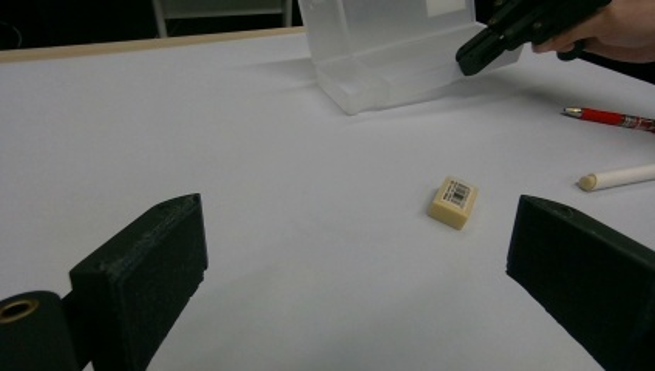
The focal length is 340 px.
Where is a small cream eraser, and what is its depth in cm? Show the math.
Location: (451, 203)
Edge pixels: (436, 194), (471, 211)
Size in pixels = sqrt((471 - 436)^2 + (211 - 194)^2) = 39 px
Physical size: about 2.3 cm
Distance = focal length * physical size / size in pixels = 340 * 2.3 / 39 = 20.1 cm
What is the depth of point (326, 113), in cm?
30.7
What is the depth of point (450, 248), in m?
0.198
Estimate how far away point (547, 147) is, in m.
0.300
